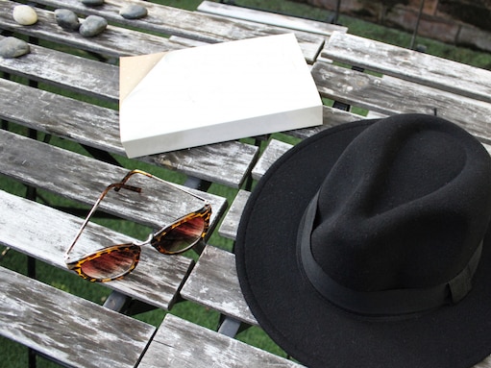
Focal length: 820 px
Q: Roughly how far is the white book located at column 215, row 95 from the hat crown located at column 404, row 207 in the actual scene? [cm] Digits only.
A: 30.5
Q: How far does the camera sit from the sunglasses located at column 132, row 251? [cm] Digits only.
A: 83.4
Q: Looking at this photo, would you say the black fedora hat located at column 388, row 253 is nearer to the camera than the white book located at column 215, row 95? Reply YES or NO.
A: YES
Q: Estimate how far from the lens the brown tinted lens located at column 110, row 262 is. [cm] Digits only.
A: 83.4
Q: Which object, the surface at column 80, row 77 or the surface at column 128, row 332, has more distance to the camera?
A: surface at column 80, row 77
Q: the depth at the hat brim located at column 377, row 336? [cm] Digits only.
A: 78.8
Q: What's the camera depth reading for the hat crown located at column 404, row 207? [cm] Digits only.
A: 73.7
